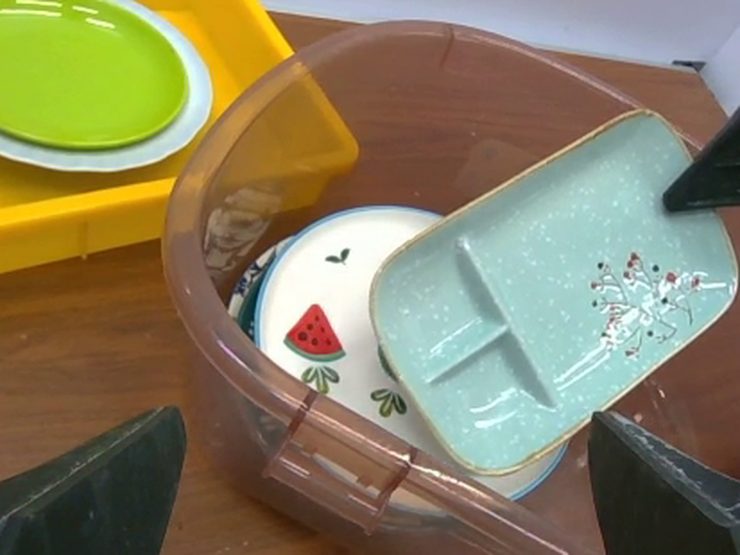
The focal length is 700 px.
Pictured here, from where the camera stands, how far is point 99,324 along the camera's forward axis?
41.5cm

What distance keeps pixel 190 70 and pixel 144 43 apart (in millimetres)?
37

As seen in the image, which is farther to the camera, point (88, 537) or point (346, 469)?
point (346, 469)

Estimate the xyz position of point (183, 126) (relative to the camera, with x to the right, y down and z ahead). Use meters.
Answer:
(-0.122, -0.100, 0.477)

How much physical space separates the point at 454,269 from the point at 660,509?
270mm

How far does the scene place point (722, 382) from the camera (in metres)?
0.501

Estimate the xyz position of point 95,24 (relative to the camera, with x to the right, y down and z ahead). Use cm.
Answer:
(-18.8, -17.5, 50.3)

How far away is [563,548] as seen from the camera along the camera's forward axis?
0.829ft

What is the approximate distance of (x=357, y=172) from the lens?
1.645ft

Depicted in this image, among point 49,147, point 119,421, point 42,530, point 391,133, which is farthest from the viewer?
point 391,133

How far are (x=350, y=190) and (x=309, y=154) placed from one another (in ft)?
0.296

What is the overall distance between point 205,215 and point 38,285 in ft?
0.580

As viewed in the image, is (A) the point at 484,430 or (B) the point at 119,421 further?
(B) the point at 119,421

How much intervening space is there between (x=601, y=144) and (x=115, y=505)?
0.348 metres

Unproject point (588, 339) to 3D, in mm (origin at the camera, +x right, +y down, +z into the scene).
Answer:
(123, 35, 383)

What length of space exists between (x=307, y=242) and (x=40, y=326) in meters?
0.159

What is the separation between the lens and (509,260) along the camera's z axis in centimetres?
37.6

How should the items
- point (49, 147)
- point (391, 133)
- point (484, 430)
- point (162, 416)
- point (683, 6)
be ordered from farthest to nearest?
point (683, 6)
point (391, 133)
point (49, 147)
point (484, 430)
point (162, 416)

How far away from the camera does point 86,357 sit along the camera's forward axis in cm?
40.1

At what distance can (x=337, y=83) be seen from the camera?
394mm

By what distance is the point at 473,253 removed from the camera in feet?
1.206

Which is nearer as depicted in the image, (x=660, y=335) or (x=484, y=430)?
(x=484, y=430)

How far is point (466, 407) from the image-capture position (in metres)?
0.362
